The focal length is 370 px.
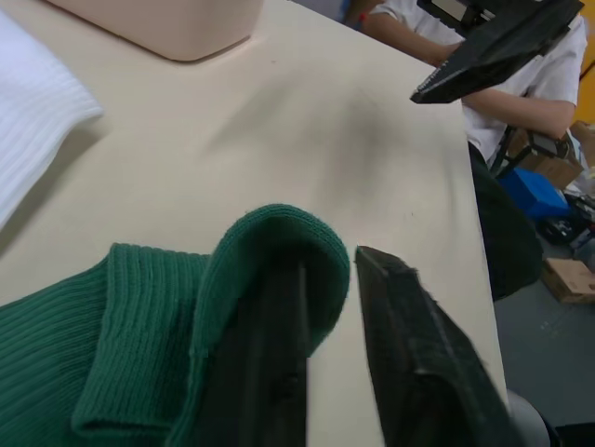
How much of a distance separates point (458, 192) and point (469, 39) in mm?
183

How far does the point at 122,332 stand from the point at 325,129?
228mm

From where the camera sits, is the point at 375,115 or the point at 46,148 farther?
the point at 375,115

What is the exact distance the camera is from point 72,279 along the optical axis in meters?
0.113

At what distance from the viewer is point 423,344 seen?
0.062 m

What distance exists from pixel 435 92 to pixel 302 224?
0.236 ft

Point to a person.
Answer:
(521, 84)

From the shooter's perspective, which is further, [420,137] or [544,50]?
[420,137]

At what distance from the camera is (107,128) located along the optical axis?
0.201m

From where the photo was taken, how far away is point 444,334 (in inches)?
2.52

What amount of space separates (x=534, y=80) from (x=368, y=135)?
0.876m

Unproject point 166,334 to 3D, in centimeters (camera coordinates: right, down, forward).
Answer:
(-3.2, 2.8, 9.0)

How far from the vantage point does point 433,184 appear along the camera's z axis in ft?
0.912

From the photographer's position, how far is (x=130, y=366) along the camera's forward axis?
0.276 ft

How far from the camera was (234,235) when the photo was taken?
7.5cm

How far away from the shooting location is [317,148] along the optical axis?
10.25 inches

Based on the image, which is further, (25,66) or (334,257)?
(25,66)

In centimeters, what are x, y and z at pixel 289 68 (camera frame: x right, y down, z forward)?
(-0.8, -14.9, 35.3)
